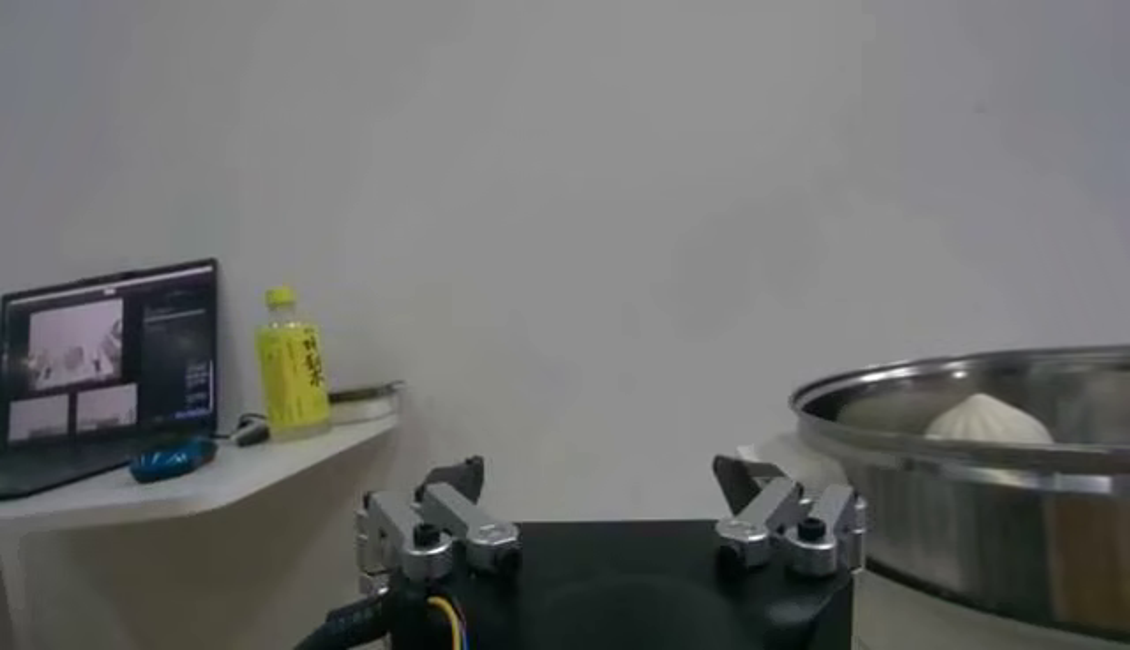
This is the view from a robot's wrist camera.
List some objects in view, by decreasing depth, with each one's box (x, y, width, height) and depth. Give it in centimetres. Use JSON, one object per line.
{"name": "black laptop", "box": [0, 260, 217, 240], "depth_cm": 81.5}
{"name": "yellow plastic bottle", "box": [256, 286, 74, 156], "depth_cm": 63.3}
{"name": "blue computer mouse", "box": [129, 436, 88, 48], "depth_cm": 53.6}
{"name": "white steamed bun", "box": [925, 394, 129, 51], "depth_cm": 39.3}
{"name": "stainless steel steamer pot", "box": [791, 346, 339, 293], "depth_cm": 22.4}

